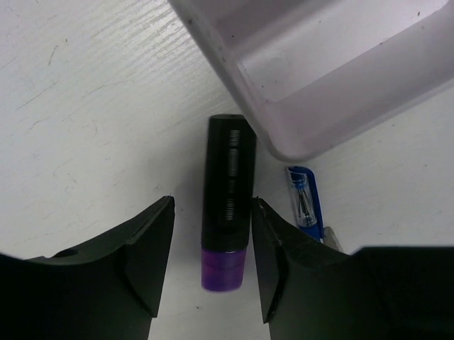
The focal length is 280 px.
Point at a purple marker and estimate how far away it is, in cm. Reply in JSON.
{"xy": [230, 148], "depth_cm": 13.4}
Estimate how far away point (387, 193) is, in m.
0.15
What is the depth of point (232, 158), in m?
0.14
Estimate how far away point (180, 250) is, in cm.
17.5
